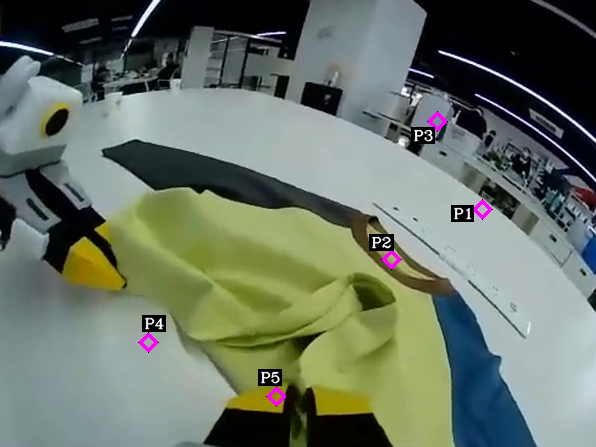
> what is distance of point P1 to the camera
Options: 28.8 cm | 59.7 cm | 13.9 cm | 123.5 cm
59.7 cm
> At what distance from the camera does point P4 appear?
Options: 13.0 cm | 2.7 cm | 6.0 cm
13.0 cm
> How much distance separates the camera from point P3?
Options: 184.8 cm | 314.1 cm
184.8 cm
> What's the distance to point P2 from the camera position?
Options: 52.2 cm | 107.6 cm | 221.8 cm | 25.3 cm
25.3 cm
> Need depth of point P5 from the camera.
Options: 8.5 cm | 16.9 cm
8.5 cm
